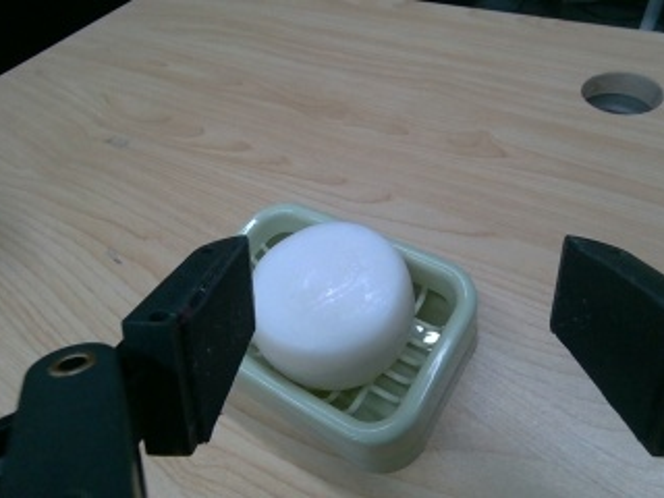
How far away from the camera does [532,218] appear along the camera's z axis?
0.235m

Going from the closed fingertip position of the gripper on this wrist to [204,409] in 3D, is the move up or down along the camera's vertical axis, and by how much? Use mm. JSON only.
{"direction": "down", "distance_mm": 20}

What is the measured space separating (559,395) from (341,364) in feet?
0.303

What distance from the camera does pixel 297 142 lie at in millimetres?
320

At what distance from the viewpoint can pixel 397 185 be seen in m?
0.272

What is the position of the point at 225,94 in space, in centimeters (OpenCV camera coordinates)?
(-8.7, -12.8, 38.0)

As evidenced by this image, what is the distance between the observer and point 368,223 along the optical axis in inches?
10.17

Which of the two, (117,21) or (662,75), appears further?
(117,21)

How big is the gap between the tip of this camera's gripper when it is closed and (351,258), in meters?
0.066

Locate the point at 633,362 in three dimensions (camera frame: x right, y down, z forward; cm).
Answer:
(5.1, 1.9, 7.3)

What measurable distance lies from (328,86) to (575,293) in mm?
308

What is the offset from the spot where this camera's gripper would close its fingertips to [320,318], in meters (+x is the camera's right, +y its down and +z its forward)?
(-0.021, 0.019, 0.052)

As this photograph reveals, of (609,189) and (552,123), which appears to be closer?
(609,189)

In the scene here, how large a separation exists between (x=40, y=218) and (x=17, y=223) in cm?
1.7

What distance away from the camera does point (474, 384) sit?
0.187 m

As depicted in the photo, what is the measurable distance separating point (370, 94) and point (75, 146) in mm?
239

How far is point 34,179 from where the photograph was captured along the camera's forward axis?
0.358 m

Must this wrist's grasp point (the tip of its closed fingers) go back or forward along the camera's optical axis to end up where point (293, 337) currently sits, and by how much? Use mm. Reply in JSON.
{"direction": "forward", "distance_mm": 51}

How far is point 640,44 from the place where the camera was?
0.316 m

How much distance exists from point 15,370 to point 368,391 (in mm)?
190

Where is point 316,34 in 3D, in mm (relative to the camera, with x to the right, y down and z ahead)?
(-13, -199, 418)

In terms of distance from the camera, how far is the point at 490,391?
18.4 centimetres

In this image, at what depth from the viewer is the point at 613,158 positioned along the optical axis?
0.822 ft

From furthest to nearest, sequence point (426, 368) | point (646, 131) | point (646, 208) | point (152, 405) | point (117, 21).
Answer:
point (117, 21)
point (646, 131)
point (646, 208)
point (426, 368)
point (152, 405)

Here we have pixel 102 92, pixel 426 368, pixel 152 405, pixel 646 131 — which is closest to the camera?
pixel 152 405

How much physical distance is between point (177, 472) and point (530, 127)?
0.893 feet
